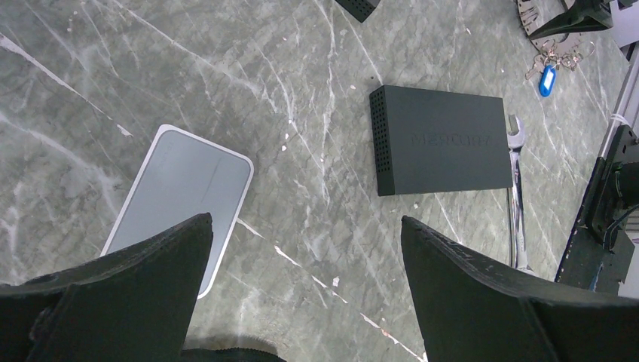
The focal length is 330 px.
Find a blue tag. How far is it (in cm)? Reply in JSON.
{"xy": [546, 83], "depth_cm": 43.3}
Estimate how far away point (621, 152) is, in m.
0.479
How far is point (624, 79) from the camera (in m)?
0.529
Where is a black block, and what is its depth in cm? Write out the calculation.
Pixel: (440, 141)
Endpoints: (438, 91), (444, 190)
Span in pixels = √((444 - 438)² + (190 - 91)²) = 99 px
True span ≈ 9.7 cm
Distance from the camera = focal length · true span / span in pixels = 330 · 9.7 / 99 = 32.3 cm
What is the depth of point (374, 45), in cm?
32.5
